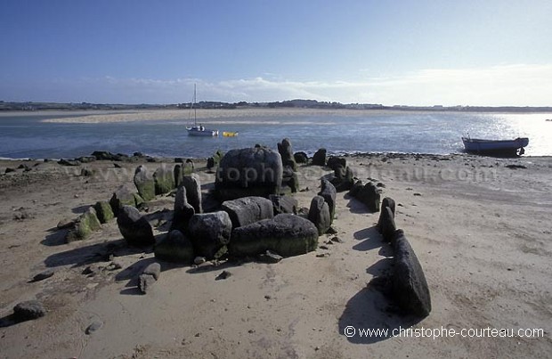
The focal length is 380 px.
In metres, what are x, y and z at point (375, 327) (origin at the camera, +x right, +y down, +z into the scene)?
(1.34, 2.00, 5.12)

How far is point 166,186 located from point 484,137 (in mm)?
43853

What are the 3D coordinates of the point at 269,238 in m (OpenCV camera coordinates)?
(-0.12, 1.10, 7.10)

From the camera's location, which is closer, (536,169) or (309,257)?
(309,257)

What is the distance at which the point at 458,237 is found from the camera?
8602 mm

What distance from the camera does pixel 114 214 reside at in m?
9.68

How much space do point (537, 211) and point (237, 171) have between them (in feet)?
28.8

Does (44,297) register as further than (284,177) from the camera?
No

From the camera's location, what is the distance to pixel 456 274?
6.68 m

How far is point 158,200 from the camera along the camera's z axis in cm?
1133

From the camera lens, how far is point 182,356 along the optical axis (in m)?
4.53

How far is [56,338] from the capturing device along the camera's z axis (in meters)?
4.90

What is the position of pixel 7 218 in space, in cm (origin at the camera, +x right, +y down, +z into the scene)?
(-691, 101, 977)

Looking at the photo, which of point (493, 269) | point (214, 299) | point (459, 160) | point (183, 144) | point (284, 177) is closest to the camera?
point (214, 299)

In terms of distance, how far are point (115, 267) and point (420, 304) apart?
507cm

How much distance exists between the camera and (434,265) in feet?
23.2

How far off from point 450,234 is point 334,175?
6179 mm

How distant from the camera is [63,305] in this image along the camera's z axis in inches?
221

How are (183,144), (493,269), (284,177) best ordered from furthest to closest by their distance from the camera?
1. (183,144)
2. (284,177)
3. (493,269)

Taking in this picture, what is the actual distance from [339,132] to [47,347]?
1705 inches

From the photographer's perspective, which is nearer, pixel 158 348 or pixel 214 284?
pixel 158 348

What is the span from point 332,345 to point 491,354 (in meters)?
1.97

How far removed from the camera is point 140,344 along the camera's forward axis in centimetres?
476
